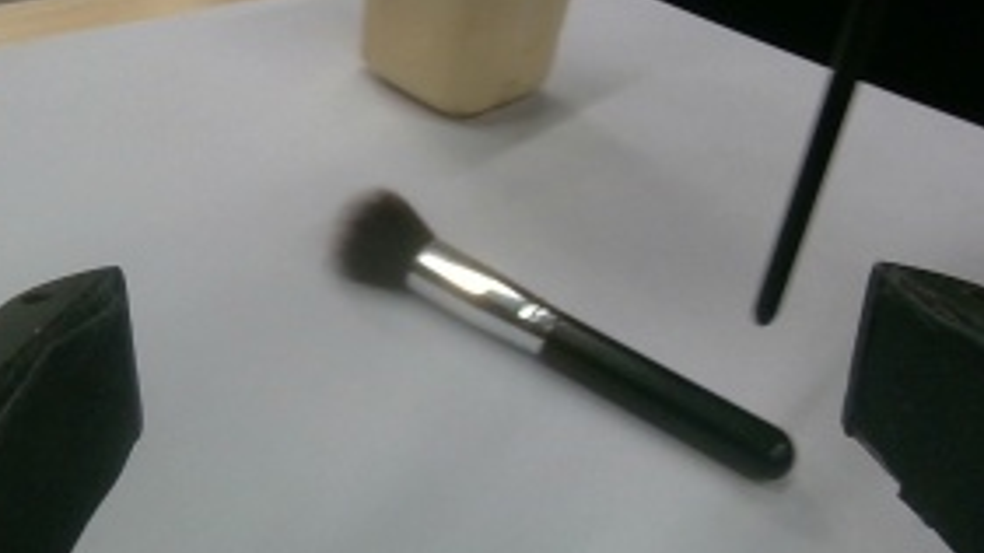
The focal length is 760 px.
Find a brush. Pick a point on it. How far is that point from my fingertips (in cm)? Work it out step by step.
Where the fingertips would meet: at (478, 296), depth ≈ 11.4 cm
Brush: at (393, 257), depth ≈ 25.8 cm
Forward = object depth - fingertip depth = 25.8 - 11.4 = 14.4 cm
Right of the fingertips ≈ -1.6 cm
Down from the fingertips ≈ -0.4 cm
Straight-line distance = sqrt(forward^2 + right^2 + down^2) = sqrt(14.4^2 + (-1.6)^2 + (-0.4)^2) = 14.5 cm
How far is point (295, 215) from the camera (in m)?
0.29
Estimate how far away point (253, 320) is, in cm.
24.8
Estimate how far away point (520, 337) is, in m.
0.25
